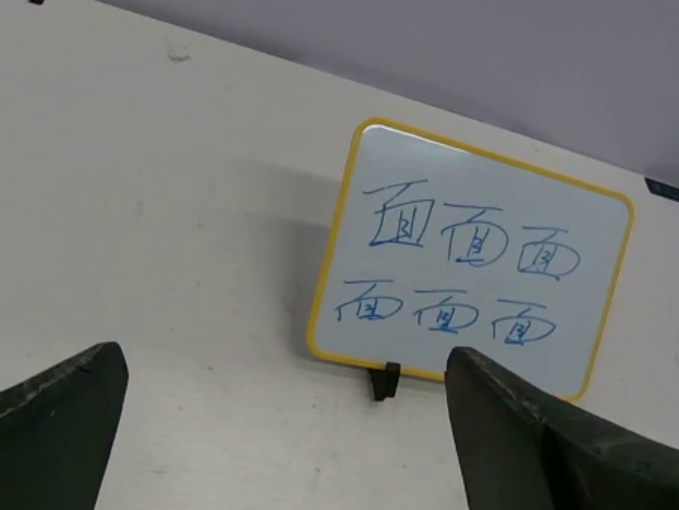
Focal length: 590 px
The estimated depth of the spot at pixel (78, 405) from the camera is 0.120 metres.
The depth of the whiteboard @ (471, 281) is 0.545 metres.
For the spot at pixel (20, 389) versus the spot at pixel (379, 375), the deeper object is the spot at pixel (379, 375).
